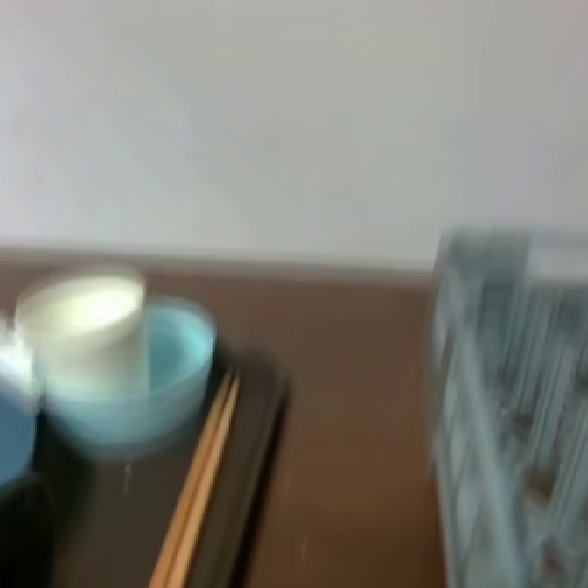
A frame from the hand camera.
To move the white cup at (77,314) onto the spot where the brown tray at (112,497) is, which way and how far in camera left/right, up/down and forward/back? I need it in mm. Answer: 35 mm to the right, then 107 mm down, then 35 mm back
Please state how far the white cup at (77,314) has to travel left/right, up/down and forward/back, in directions relative to the camera, to get to the small light-blue bowl at (116,426). I need it in mm. Answer: 29 mm to the right, then 70 mm down, then 13 mm back
